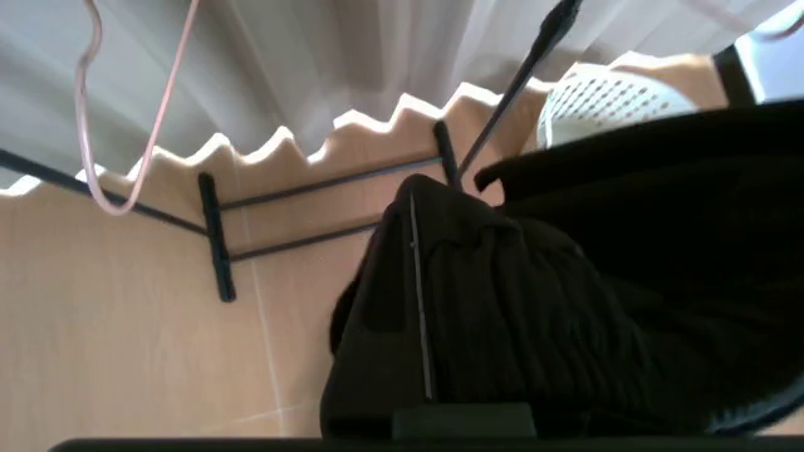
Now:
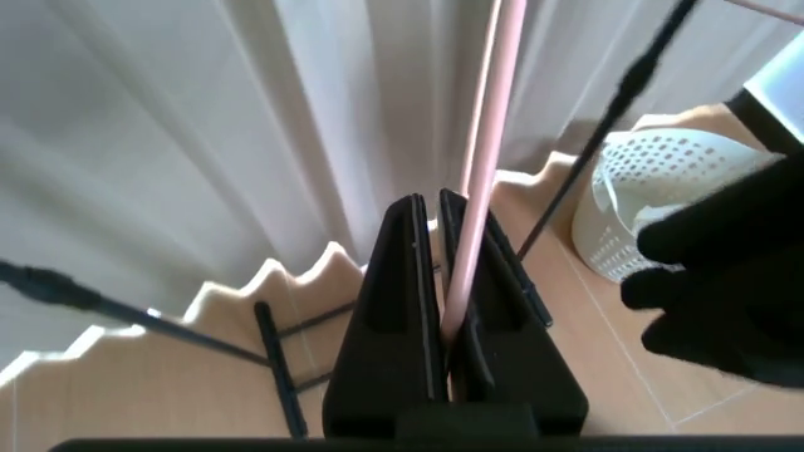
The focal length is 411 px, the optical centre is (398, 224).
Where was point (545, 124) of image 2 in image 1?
[511, 47]
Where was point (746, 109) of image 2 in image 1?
[728, 65]
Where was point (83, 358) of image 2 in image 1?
[26, 198]
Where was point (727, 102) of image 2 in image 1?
[714, 55]
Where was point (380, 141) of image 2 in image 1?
[328, 32]
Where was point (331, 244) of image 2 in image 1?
[280, 128]
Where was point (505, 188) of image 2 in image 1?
[466, 103]
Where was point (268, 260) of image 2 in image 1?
[216, 134]
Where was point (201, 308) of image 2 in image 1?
[146, 169]
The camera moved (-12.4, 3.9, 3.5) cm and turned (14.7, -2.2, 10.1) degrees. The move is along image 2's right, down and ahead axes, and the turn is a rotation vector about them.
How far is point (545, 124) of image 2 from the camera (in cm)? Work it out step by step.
In image 1: (511, 47)
Lens distortion: small
Corrected for the turn = (511, 47) rotated by (-14.7, 2.2, -10.1) degrees = (497, 144)
Parallax in x = 497 - 545 = -48 px
Pixels from centre = 497 - 398 = 99 px
Depth = (focal length * move right - pixels from centre * move ahead) / parallax = (411 * (-12.4) - 99 * 3.5) / (-48) = (-5096.4 - 346.5) / (-48) = -5442.9 / (-48) = 113.4 cm
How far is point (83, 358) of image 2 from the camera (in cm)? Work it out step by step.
In image 1: (26, 198)
Lens distortion: small
Corrected for the turn = (26, 198) rotated by (-14.7, 2.2, -10.1) degrees = (51, 368)
Parallax in x = 51 - 83 = -32 px
Pixels from centre = 51 - 398 = -347 px
Depth = (focal length * move right - pixels from centre * move ahead) / parallax = (411 * (-12.4) - (-347) * 3.5) / (-32) = (-5096.4 - (-1214.5)) / (-32) = -3881.9 / (-32) = 121.3 cm
